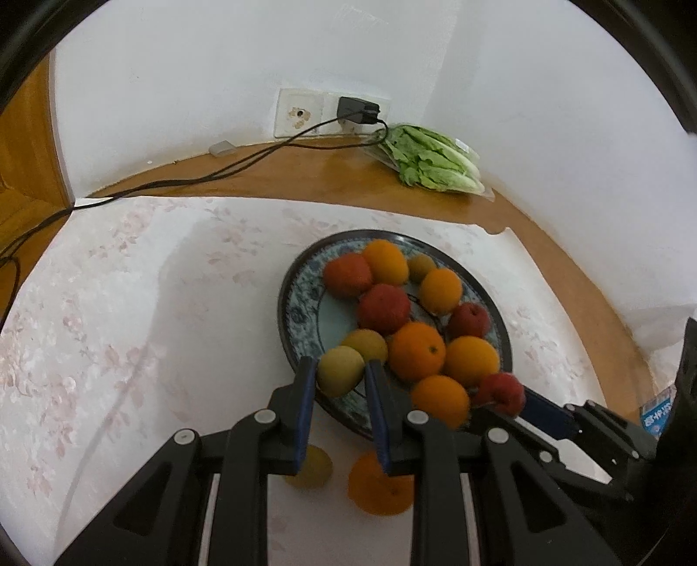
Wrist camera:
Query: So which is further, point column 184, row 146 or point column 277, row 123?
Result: point column 277, row 123
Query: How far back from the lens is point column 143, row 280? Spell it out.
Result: sixteen centimetres
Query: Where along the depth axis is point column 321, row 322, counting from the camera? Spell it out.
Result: seventeen centimetres
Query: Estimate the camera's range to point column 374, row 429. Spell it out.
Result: nine centimetres
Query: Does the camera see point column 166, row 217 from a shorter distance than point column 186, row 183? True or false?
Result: true
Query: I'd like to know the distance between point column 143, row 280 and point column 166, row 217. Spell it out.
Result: nine centimetres
